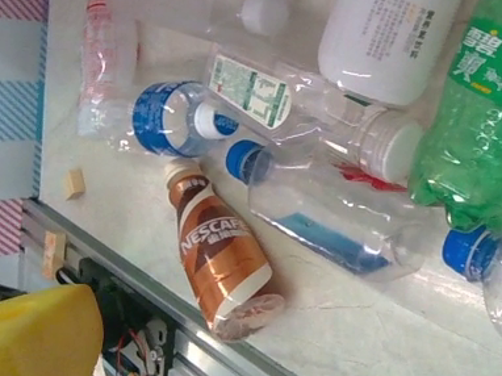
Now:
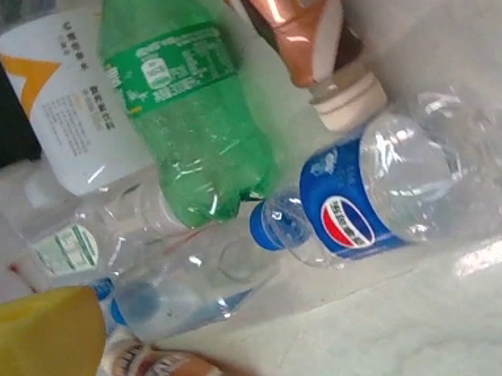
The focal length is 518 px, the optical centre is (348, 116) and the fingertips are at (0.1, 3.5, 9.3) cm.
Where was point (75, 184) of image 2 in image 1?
[331, 66]
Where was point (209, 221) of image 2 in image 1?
[434, 205]
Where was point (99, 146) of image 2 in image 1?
[390, 63]
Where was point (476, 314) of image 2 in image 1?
out of view
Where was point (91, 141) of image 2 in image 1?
[390, 55]
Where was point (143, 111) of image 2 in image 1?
[489, 96]
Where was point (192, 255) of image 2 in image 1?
[382, 207]
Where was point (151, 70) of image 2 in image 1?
out of view
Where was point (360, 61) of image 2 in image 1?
out of view
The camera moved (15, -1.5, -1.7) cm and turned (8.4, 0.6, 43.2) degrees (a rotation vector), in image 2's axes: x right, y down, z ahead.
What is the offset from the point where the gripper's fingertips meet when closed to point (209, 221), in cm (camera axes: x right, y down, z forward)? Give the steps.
Same point in image 1: (434, 205)
Lens distortion: small
Without the rotation = (434, 205) rotated by (-8.4, -0.6, -43.2) degrees = (497, 194)
Shift in x = 497 - 209 = 288 px
Pixels from centre = 497 - 348 = 149 px
Depth = (focal length * move right - pixels from centre * move ahead) / shift = (518 * 15 - 149 * (-1.7)) / 288 = (7770 - (-253.3)) / 288 = 8023.3 / 288 = 27.9 cm
Right of the camera = (x - centre x) * depth / focal length = (209 - 348) * 27.9 / 518 = -7.5 cm
Down from the camera = (y - centre y) * depth / focal length = (221 - 116) * 27.9 / 518 = 5.7 cm
From the fingertips = (right, down, depth) - fingertips = (-7.5, 5.7, 27.9) - (0.1, 3.5, 9.3) = (-7.6, 2.2, 18.6) cm
Would closing now pinch that exact spot? no
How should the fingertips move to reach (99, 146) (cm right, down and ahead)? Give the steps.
Same point in image 1: (390, 63)
Lens distortion: small
Without the rotation = (390, 63) rotated by (-8.4, -0.6, -43.2) degrees = (365, 120)
Shift in x = 365 - 99 = 266 px
Pixels from centre = 365 - 348 = 17 px
Depth = (focal length * move right - pixels from centre * move ahead) / shift = (518 * 15 - 17 * (-1.7)) / 266 = (7770 - (-28.9)) / 266 = 7798.9 / 266 = 29.3 cm
Right of the camera = (x - centre x) * depth / focal length = (99 - 348) * 29.3 / 518 = -14.1 cm
Down from the camera = (y - centre y) * depth / focal length = (146 - 116) * 29.3 / 518 = 1.7 cm
From the fingertips = (right, down, depth) - fingertips = (-14.1, 1.7, 29.3) - (0.1, 3.5, 9.3) = (-14.2, -1.8, 20.0) cm
Would closing now pinch that exact spot? no
